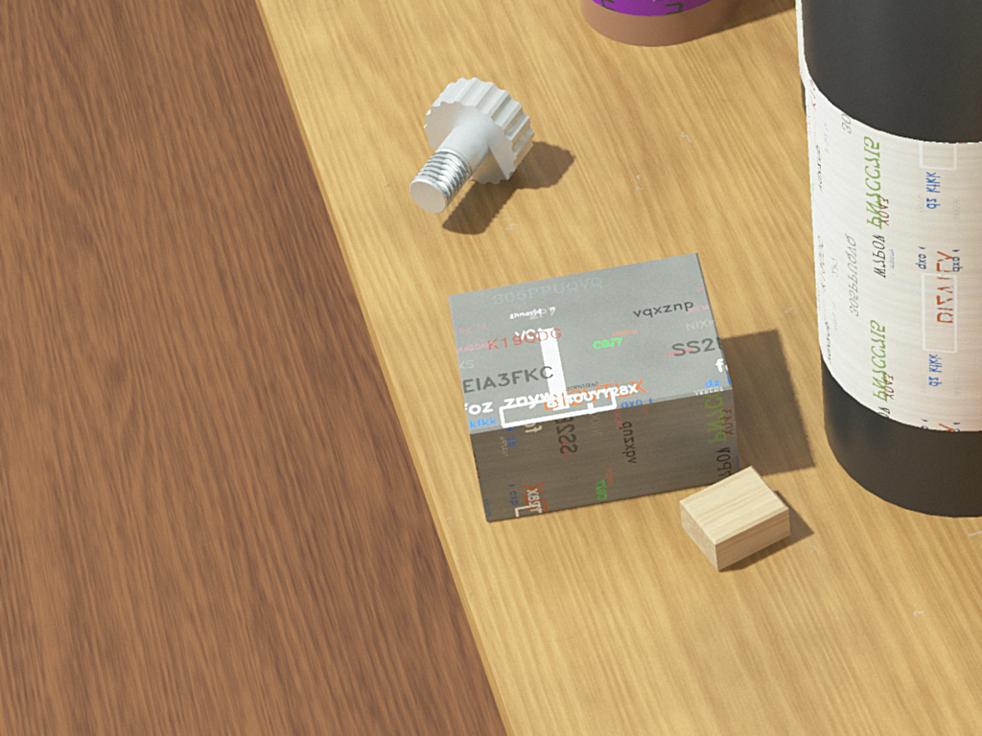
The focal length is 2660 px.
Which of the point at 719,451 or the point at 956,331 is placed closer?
the point at 956,331

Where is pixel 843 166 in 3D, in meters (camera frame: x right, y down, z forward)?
(0.100, -0.057, 0.754)

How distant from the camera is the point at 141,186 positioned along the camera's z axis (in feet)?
7.43

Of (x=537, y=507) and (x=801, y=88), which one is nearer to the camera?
(x=537, y=507)

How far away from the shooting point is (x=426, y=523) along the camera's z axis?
6.409 feet

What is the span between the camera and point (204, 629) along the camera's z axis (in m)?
1.91

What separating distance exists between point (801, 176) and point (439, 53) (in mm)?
161

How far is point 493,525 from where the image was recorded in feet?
2.81

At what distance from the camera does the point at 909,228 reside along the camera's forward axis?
29.60 inches

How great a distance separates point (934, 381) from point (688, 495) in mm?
100

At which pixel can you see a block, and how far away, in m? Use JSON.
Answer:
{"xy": [735, 517], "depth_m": 0.826}

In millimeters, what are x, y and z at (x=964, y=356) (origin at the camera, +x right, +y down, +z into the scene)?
(139, -4, 782)

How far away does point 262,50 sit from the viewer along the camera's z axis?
2376 mm

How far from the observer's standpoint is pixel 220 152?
7.490 ft

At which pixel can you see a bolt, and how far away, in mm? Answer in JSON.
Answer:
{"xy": [470, 141], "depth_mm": 952}

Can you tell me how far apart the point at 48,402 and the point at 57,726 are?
0.33m

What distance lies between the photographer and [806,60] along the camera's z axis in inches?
29.70

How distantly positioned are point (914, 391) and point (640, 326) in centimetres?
9.7

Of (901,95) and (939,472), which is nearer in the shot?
(901,95)
